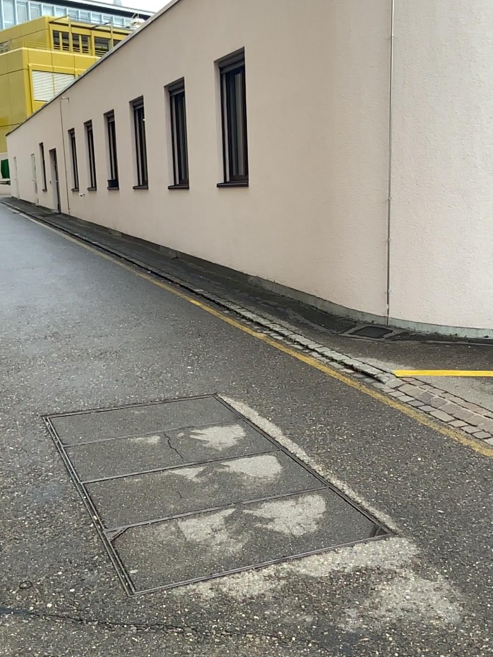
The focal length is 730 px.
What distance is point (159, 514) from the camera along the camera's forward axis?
11.2 ft

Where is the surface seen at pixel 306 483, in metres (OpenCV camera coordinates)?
(0.31, 0.80, 3.76)

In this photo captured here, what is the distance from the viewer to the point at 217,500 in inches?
140

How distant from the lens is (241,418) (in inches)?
187

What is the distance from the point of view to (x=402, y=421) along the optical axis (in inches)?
185

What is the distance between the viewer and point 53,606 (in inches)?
106

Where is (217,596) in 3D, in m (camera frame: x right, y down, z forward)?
(-0.11, 1.00, 2.75)

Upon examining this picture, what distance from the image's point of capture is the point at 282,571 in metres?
2.92

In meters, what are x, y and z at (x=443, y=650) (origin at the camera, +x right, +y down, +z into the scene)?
(0.65, 1.07, 2.42)

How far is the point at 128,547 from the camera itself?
3105 mm

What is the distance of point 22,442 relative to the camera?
4287mm

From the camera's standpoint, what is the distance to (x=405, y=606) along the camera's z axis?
267cm

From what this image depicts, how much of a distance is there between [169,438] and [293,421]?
0.82m
